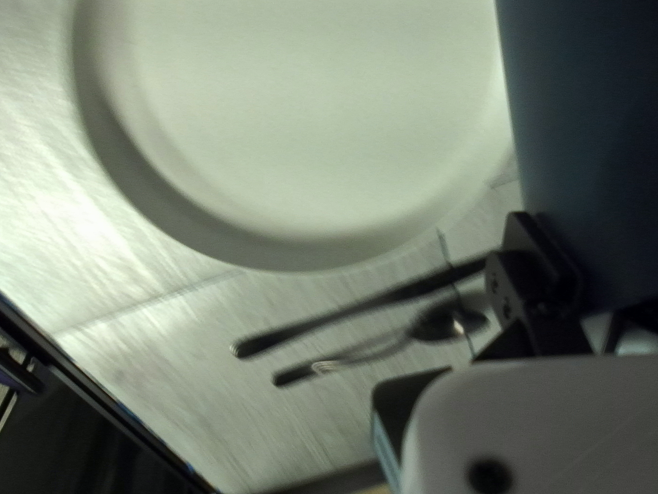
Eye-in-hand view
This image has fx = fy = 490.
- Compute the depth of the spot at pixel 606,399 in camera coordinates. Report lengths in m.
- That's 0.075 meters.
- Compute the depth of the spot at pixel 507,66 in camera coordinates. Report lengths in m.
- That's 0.160 meters.
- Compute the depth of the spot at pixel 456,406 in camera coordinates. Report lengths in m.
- That's 0.076 meters.
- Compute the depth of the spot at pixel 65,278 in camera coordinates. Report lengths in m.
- That's 0.359 meters.
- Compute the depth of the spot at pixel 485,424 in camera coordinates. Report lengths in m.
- That's 0.073 meters.
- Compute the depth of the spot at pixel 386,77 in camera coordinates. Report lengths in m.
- That's 0.289 meters.
